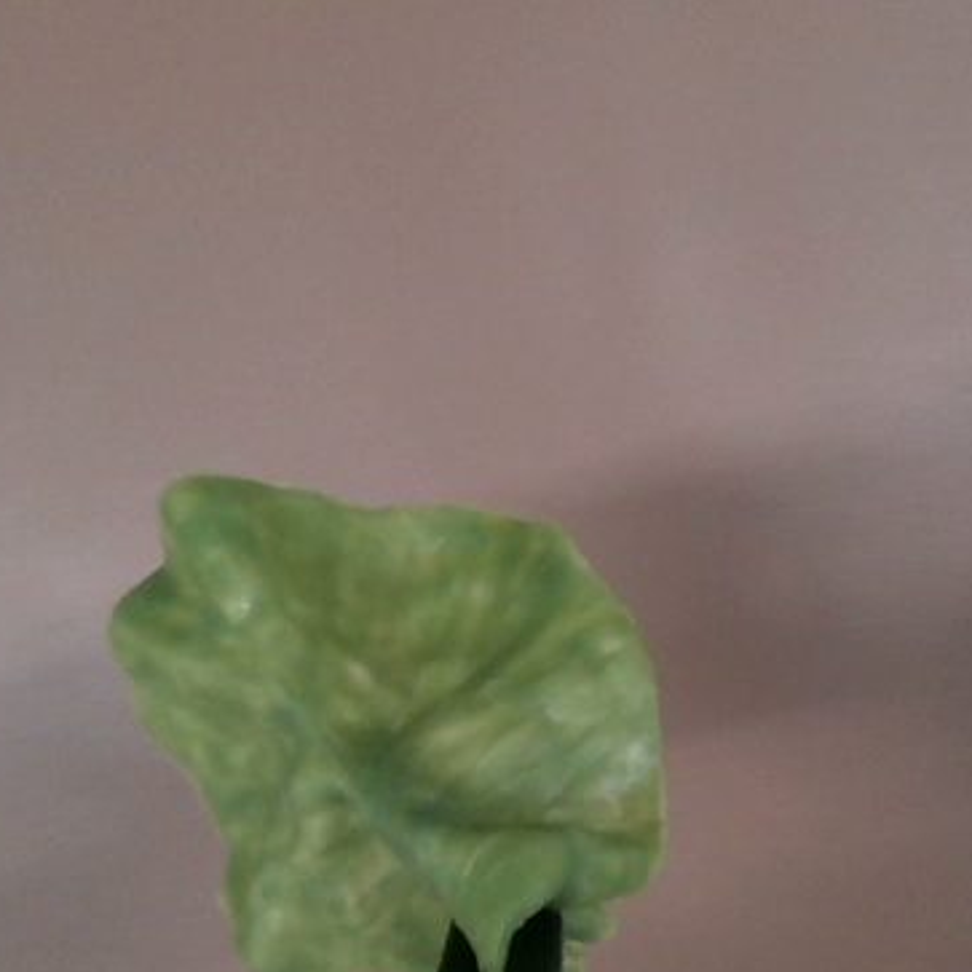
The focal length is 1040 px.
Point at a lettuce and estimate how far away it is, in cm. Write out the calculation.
Pixel: (408, 721)
Endpoints: (147, 726), (661, 756)
Apparent span = sqrt((661 - 147)^2 + (756 - 726)^2) = 515 px
Physical span: about 7.9 cm
Distance from the camera = focal length * physical span / apparent span = 1040 * 7.9 / 515 = 16.0 cm
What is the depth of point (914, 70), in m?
0.359
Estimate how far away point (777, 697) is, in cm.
37.0
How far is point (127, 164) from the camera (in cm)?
35.0
